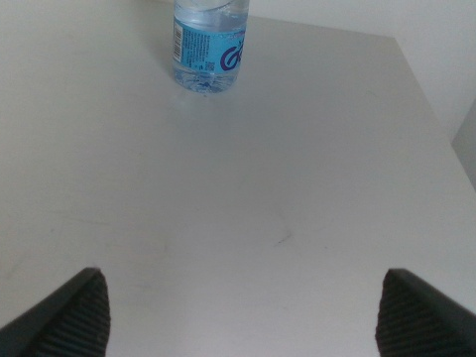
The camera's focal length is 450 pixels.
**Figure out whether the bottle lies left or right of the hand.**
left

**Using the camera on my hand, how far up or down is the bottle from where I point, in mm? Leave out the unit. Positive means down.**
-68

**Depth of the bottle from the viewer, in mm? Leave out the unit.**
380

